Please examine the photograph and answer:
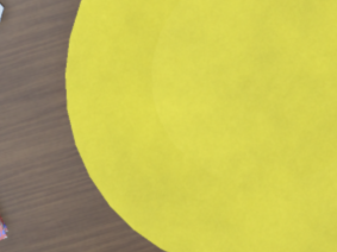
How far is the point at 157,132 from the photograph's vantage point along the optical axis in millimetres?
386

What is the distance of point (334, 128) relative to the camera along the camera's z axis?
0.408 meters

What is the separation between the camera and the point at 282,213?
413 millimetres

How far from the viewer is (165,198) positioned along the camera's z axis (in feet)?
1.283

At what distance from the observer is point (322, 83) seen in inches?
15.66
